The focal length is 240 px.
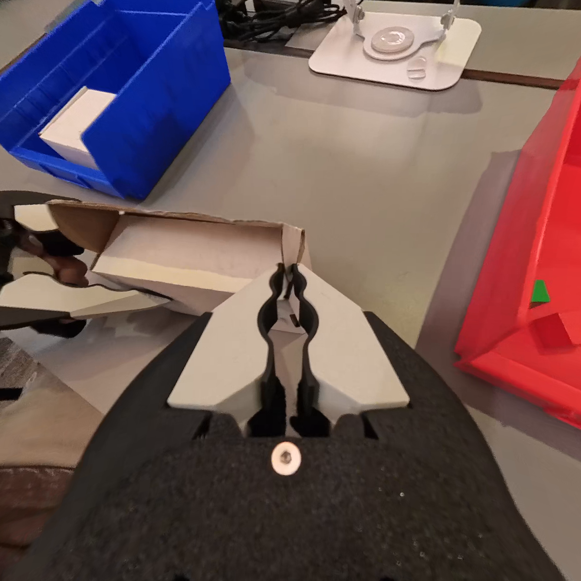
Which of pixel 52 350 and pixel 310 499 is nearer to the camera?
pixel 310 499

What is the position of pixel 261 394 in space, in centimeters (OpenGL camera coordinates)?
(-0.9, -3.0, -7.1)

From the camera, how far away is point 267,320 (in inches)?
3.95

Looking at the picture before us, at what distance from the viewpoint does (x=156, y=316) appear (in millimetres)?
276

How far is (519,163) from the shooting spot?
26.6 centimetres

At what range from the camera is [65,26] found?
350 mm

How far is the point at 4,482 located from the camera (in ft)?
0.878

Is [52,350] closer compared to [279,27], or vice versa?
[52,350]

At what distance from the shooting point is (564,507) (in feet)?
0.569

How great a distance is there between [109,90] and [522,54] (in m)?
0.635

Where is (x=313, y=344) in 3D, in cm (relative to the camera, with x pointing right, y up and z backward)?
(0.8, -1.8, -8.1)

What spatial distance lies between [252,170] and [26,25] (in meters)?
0.773

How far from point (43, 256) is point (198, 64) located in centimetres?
32.7

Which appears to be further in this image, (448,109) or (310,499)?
(448,109)

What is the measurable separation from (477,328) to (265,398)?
0.183m

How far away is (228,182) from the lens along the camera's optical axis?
33.5 cm

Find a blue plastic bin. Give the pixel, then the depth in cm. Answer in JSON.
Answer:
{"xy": [151, 103], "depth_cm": 30.0}

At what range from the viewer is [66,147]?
0.327 metres
